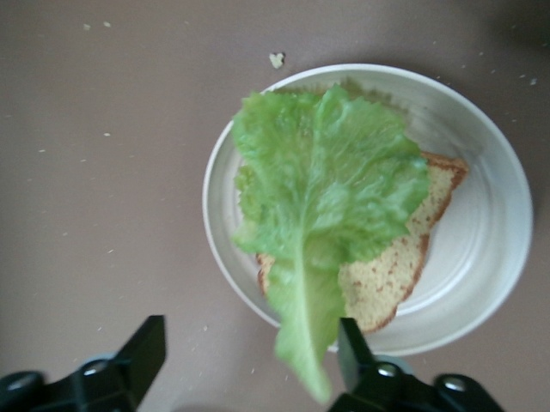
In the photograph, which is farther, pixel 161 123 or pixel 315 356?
pixel 161 123

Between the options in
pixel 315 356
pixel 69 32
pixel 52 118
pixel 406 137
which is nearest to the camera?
pixel 406 137

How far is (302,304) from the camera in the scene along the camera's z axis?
195 mm

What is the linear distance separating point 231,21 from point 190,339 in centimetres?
30.2

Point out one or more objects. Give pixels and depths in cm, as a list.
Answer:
- bread (387, 275): 21.7 cm
- lettuce (326, 197): 18.6 cm
- beige plate (480, 257): 20.3 cm

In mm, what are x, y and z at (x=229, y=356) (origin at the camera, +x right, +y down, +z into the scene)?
(-49, 154, 340)

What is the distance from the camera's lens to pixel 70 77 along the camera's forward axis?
271mm

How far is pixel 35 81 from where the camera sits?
0.934ft

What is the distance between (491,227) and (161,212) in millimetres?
250

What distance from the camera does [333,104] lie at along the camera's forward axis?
174mm

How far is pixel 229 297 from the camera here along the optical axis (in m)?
0.307

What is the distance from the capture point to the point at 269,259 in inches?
9.80

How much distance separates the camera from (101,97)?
0.879 ft

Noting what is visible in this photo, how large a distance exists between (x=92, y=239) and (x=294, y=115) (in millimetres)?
269

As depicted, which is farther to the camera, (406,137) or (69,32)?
(69,32)

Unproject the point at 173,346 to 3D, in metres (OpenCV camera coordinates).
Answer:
(-0.115, 0.154, 0.366)

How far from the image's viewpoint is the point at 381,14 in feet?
0.595

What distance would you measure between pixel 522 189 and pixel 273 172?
0.426 ft
